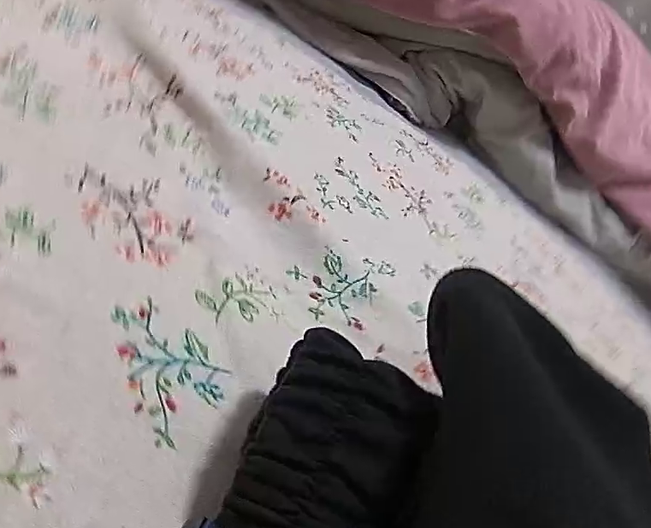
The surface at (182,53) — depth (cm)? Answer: 32.6 cm.
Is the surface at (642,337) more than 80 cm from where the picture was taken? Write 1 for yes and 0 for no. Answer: 0
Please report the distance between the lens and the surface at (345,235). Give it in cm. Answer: 29.1 cm.
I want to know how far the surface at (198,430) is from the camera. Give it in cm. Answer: 15.7 cm.
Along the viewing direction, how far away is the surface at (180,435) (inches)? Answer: 6.0 in.
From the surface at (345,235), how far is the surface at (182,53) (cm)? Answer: 13.9 cm.
